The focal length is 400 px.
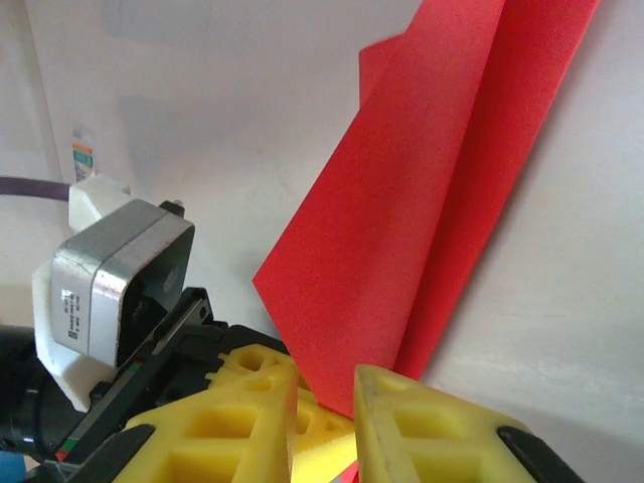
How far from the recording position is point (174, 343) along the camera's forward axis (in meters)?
0.166

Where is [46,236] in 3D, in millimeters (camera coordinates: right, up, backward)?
(-455, 8, -652)

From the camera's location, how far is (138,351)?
16.6cm

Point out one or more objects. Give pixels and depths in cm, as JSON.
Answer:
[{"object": "red paper", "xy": [403, 222], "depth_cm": 11.7}]

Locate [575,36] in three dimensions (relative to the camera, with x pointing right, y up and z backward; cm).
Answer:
(6.3, 5.1, -9.7)

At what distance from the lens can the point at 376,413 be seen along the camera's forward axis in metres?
0.068

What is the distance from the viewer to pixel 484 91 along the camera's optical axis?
0.372 feet

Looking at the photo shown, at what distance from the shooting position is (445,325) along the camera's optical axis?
5.55 inches

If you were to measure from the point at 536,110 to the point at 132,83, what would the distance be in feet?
1.085

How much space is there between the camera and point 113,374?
0.524 feet

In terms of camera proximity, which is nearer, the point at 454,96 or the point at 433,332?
the point at 454,96

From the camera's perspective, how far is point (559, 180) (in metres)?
0.107

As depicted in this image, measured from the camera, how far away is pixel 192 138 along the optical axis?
0.876ft

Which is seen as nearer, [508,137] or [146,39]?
[508,137]

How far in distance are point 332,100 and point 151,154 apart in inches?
8.67

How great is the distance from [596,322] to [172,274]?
0.133 meters

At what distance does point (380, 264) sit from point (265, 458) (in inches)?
2.87

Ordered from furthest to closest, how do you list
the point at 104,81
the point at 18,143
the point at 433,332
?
the point at 18,143 > the point at 104,81 > the point at 433,332
